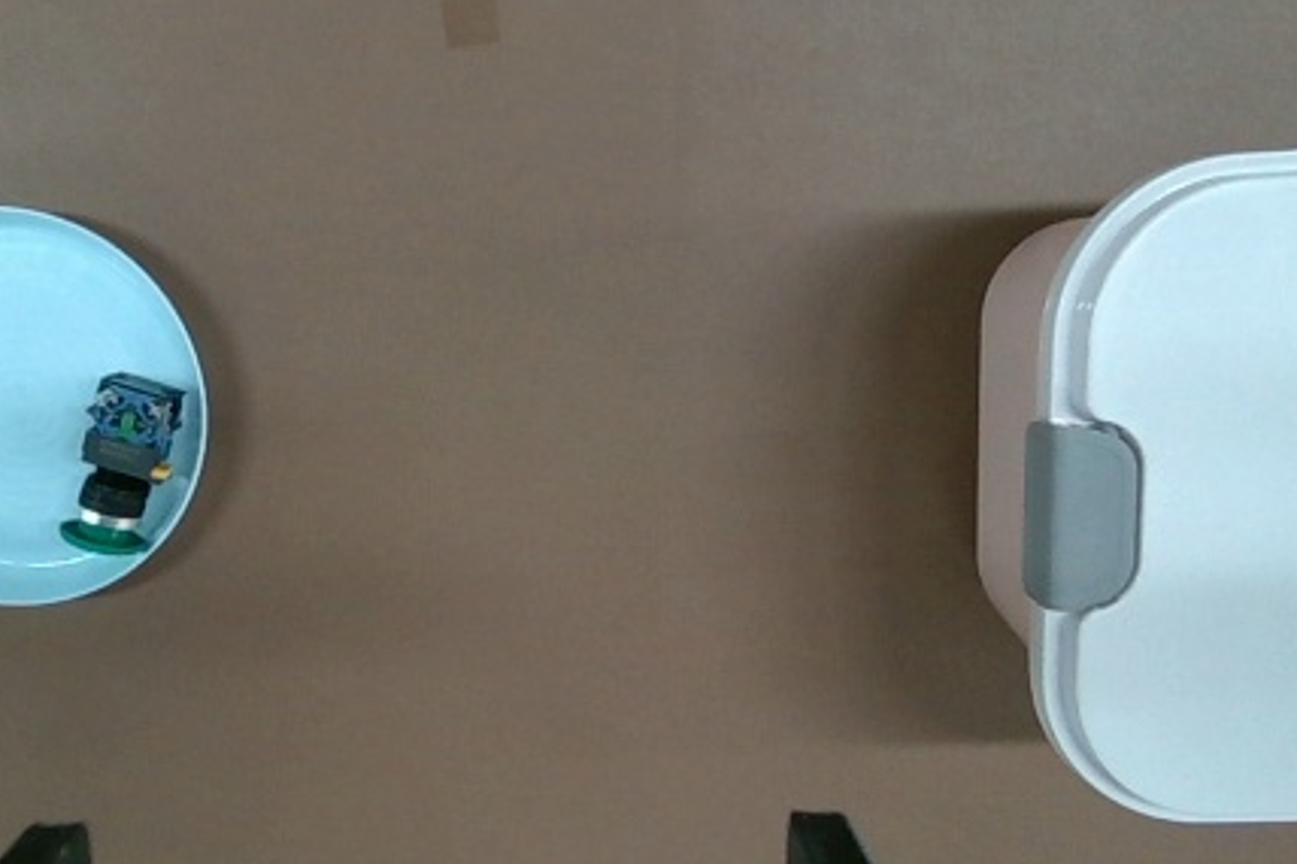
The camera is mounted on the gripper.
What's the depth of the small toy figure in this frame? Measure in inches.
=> The camera sees the small toy figure at a depth of 20.6 inches.
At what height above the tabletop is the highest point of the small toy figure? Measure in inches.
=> The top of the small toy figure is 1.4 inches above the tabletop.
